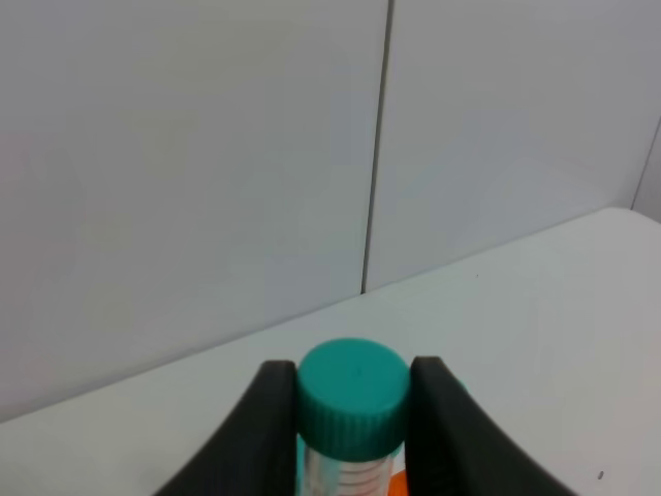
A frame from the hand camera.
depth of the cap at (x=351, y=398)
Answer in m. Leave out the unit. 0.107
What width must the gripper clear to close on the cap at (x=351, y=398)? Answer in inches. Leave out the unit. 0.7
